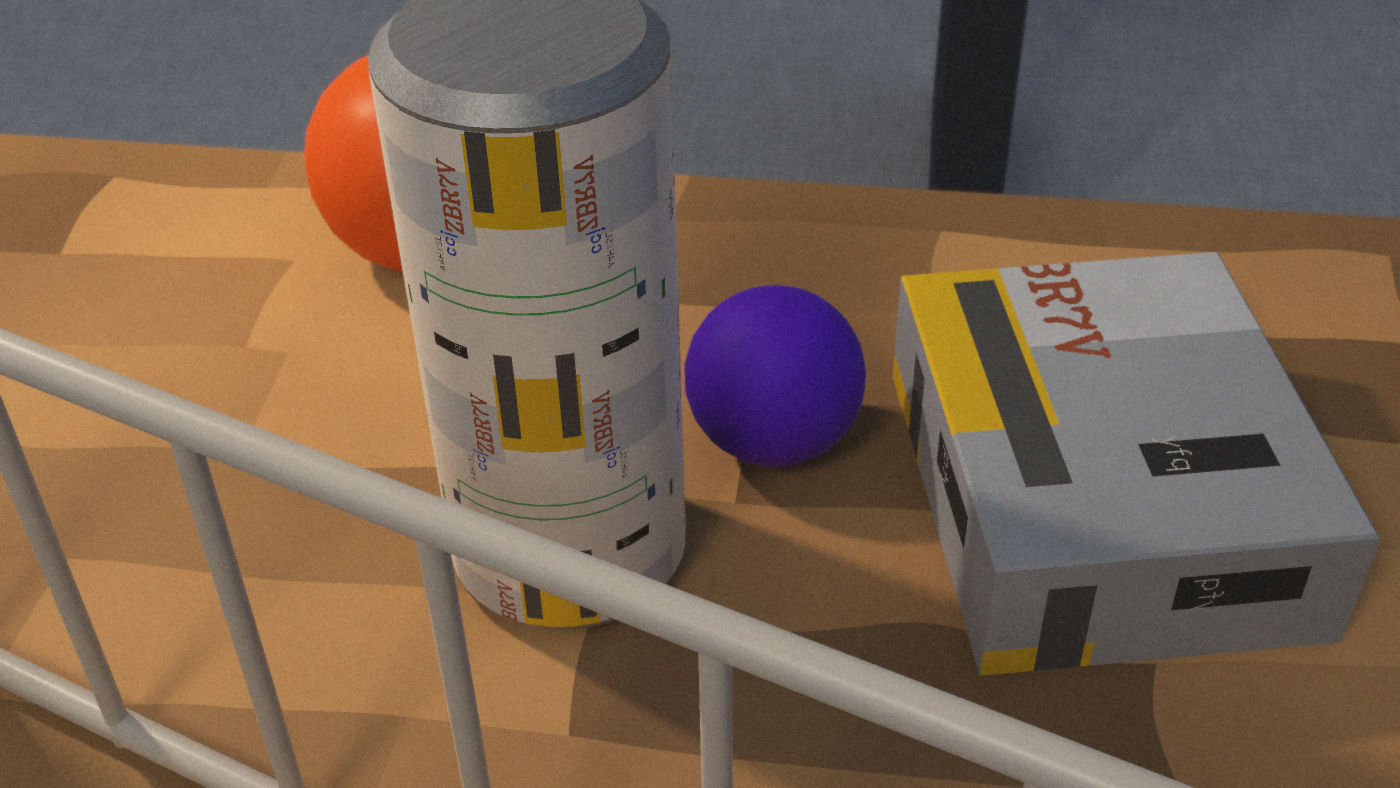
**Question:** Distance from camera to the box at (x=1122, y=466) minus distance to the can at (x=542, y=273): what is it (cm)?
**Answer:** 5.6 cm.

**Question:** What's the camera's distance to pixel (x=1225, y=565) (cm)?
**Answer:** 32.9 cm.

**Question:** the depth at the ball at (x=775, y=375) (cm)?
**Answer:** 36.5 cm.

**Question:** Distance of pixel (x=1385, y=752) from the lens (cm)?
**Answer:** 33.0 cm.

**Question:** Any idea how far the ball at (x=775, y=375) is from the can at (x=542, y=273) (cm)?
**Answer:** 9.0 cm.

